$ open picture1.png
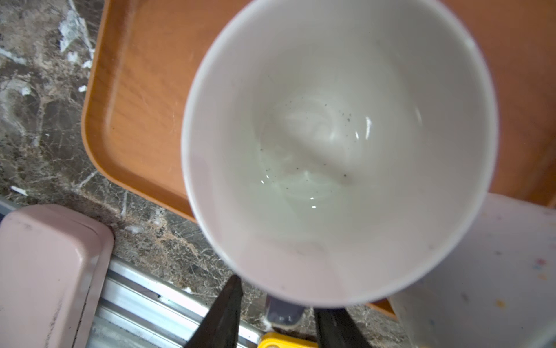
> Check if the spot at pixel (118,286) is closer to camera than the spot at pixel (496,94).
no
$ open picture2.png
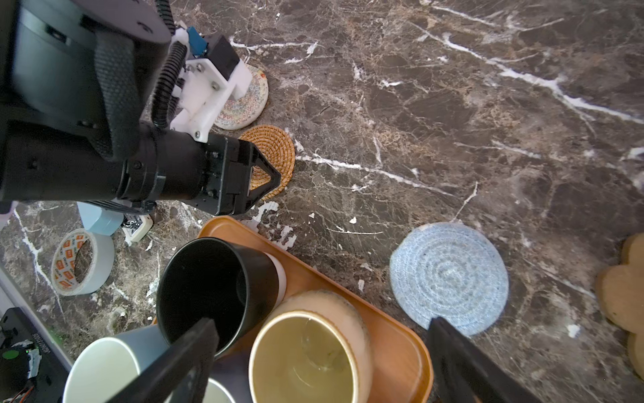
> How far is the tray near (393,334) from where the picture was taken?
23 cm from the camera.
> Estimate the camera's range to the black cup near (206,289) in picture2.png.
The depth is 24 cm.
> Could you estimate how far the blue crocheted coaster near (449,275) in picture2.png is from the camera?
The depth is 23 cm.
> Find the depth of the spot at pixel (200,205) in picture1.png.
Its depth is about 6 cm.
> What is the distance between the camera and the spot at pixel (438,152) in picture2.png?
Depth: 26 cm.
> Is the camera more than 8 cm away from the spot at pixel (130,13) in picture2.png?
yes
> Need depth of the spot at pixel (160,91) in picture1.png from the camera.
That's 14 cm.
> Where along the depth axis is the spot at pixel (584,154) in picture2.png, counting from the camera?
Around 23 cm.
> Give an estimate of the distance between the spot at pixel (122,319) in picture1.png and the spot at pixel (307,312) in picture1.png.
Looks like 17 cm.
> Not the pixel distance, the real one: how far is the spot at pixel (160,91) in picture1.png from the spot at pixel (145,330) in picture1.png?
Estimated: 20 cm.
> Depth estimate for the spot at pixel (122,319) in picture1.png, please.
Looks like 18 cm.
